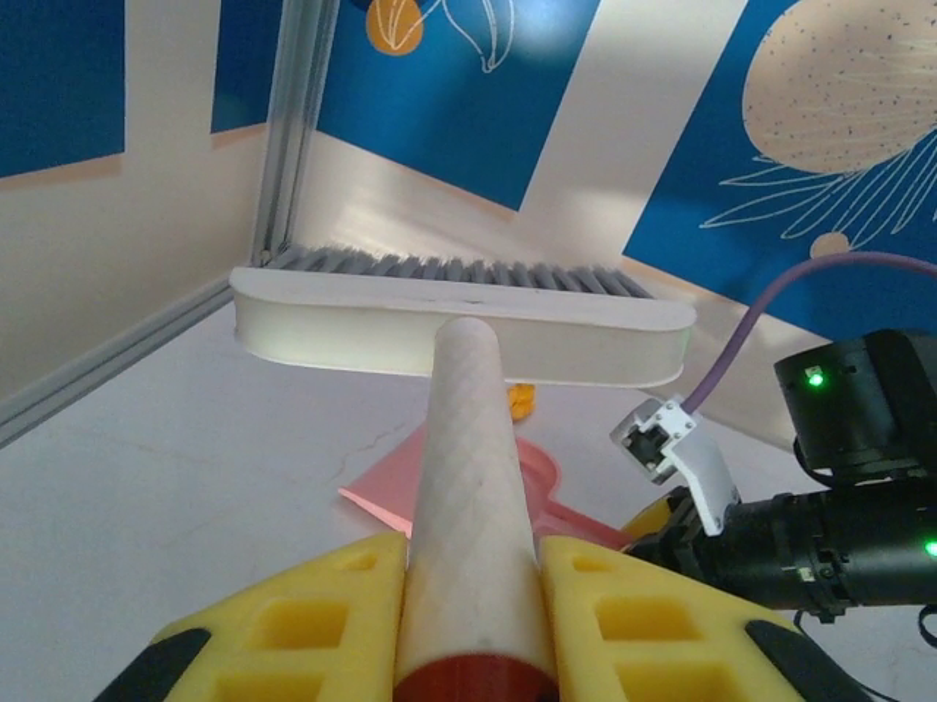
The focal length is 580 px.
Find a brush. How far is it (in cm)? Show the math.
Location: (461, 313)
Edges: (234, 301), (688, 335)
Apparent size = √((688 - 234)² + (335 - 301)²) = 455 px
Actual size ≈ 14.4 cm
Distance from the camera = focal length · actual size / apparent size = 580 · 14.4 / 455 = 18.4 cm
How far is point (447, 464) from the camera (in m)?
0.107
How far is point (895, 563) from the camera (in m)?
0.251
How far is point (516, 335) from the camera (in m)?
0.177
